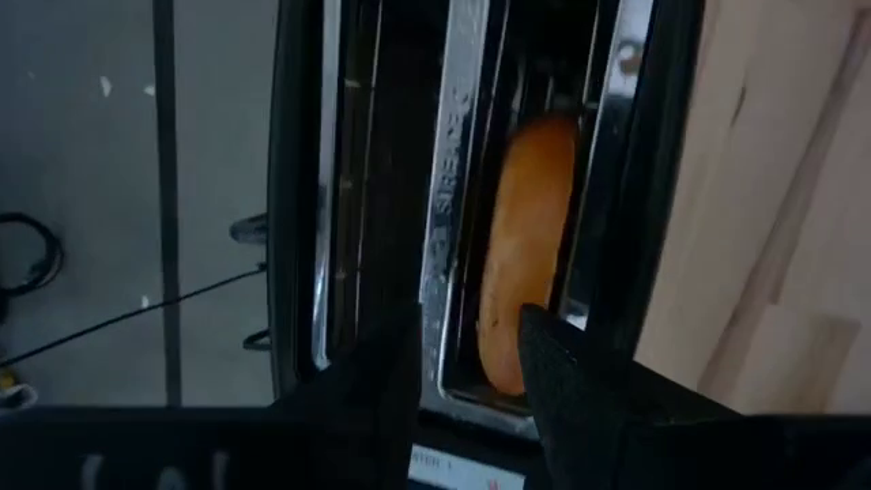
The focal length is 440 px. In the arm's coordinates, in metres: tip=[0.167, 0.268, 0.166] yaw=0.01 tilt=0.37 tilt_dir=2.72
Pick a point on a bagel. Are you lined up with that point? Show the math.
Bagel: pixel (524, 252)
Where the gripper would land: (480, 324)
Offset right in the image: about 0.010 m
Offset up in the image: about 0.019 m
Image right, in the arm's axes = (cos(yaw), sin(yaw)) = (cos(0.01), sin(0.01)) = (1.000, 0.010)
Image up, in the arm's axes = (-sin(yaw), cos(yaw)) = (-0.010, 1.000)
Move = offset right * image right + offset up * image up = 0.010 * (1.000, 0.010) + 0.019 * (-0.010, 1.000) = (0.010, 0.019) m
New position = tip + move = (0.167, 0.268) + (0.010, 0.019) = (0.177, 0.287) m
Distance to move = sqrt(0.010^2 + 0.019^2) = 0.021 m
Lined up (within 0.02 m)? 0.021 >= 0.02, so no
